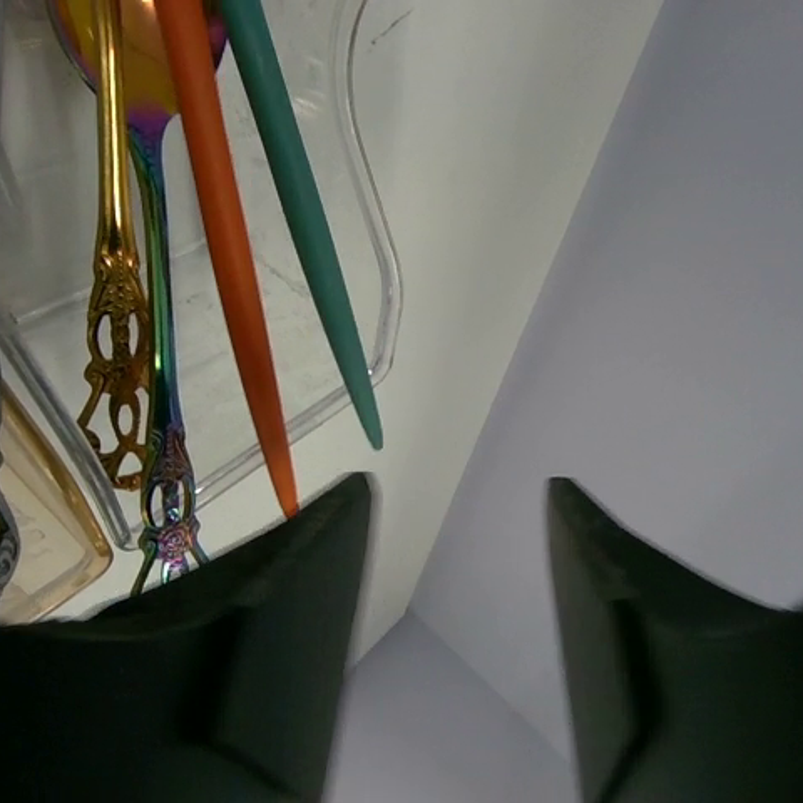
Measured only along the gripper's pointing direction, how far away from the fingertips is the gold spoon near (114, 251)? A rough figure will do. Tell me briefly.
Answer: 20 mm in the pointing direction.
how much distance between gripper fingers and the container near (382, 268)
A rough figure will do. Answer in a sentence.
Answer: The container near (382, 268) is 152 mm away.
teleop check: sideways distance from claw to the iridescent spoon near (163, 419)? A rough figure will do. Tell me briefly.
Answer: For the iridescent spoon near (163, 419): 61 mm left.
